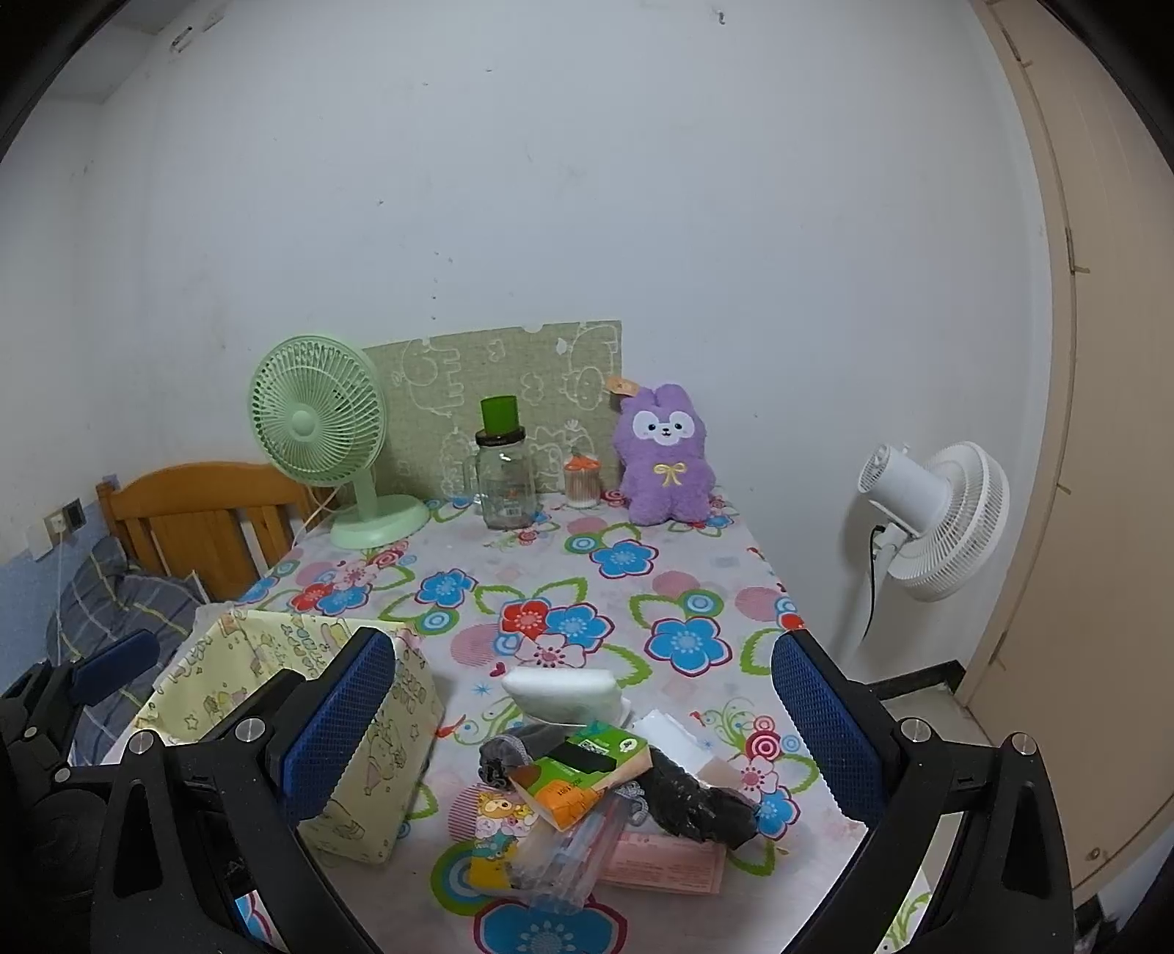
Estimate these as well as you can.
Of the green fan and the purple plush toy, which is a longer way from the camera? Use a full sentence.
Out of the green fan and the purple plush toy, the one further from the camera is the purple plush toy.
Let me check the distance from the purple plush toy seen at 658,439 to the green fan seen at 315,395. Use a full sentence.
In the real scene, the purple plush toy seen at 658,439 and the green fan seen at 315,395 are separated by 47.2 centimetres, point to point.
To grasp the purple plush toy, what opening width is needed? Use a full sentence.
A grasp on the purple plush toy requires a jaw opening of about 12.0 centimetres.
